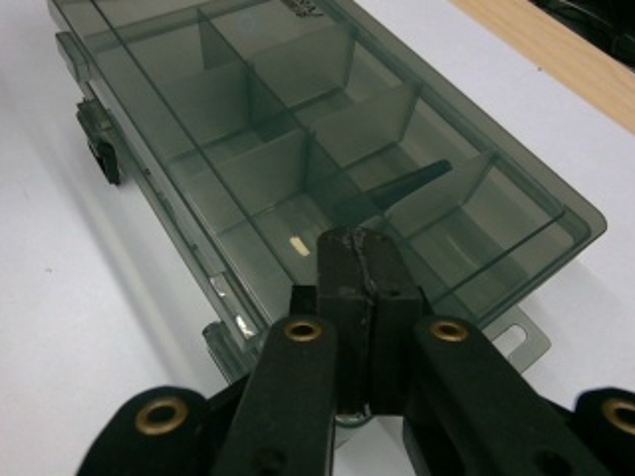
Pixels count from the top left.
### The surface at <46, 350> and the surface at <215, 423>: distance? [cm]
Around 13.2 cm.

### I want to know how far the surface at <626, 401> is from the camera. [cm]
Close to 5.8 cm.

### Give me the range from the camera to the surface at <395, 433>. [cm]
Maybe 15.8 cm.

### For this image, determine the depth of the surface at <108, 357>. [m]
The surface at <108, 357> sits about 0.161 m away.

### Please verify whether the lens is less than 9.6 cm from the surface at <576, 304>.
no

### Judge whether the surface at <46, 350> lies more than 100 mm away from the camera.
yes

